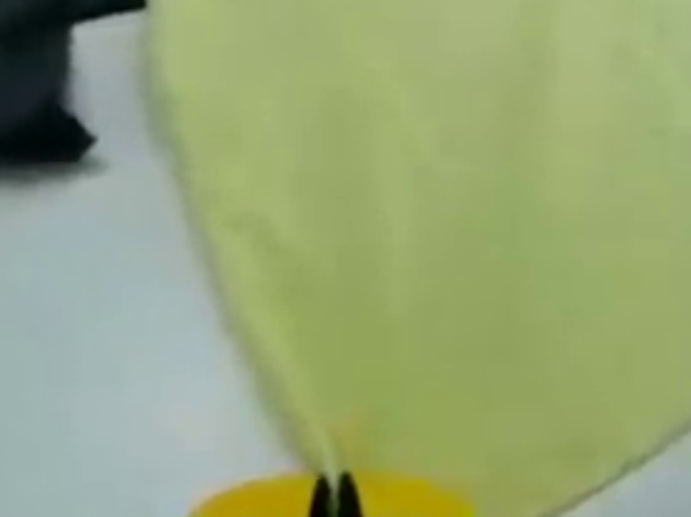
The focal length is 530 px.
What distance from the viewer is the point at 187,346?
15.2 centimetres

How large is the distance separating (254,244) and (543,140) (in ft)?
0.34

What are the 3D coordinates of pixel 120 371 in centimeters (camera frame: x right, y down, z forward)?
(-6.8, 3.5, 14.8)

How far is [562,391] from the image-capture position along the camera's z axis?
0.14 meters

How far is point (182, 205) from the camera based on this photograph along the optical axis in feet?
0.57

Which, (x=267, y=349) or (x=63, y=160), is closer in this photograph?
(x=267, y=349)

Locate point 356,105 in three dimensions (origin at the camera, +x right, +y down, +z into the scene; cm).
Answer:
(0.4, -5.4, 18.1)

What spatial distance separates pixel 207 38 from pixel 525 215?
0.14 m

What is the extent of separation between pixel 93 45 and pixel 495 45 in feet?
0.59

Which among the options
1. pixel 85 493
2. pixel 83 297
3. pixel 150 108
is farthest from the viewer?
pixel 150 108

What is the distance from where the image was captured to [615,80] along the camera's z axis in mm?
185

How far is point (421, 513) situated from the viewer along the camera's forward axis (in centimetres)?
9.2

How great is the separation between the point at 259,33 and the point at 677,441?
211mm

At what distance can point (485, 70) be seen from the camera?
186 millimetres

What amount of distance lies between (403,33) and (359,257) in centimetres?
9.8

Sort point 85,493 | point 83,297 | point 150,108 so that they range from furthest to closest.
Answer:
point 150,108 → point 83,297 → point 85,493

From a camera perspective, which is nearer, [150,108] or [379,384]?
[379,384]

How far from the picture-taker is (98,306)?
158 millimetres

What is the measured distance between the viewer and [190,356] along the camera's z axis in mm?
150

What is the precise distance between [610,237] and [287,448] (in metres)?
0.12

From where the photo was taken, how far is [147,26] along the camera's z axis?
0.687ft

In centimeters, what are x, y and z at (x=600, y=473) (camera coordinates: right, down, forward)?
(7.2, 6.1, 12.9)

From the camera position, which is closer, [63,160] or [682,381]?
[682,381]
